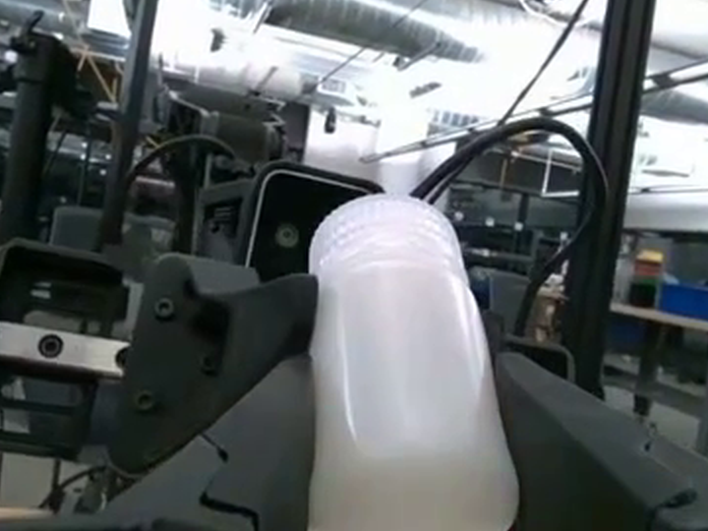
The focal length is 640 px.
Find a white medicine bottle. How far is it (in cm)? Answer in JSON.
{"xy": [404, 388], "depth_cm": 9.4}
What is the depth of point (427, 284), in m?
0.11
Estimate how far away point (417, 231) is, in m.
0.12
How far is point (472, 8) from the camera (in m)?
4.14
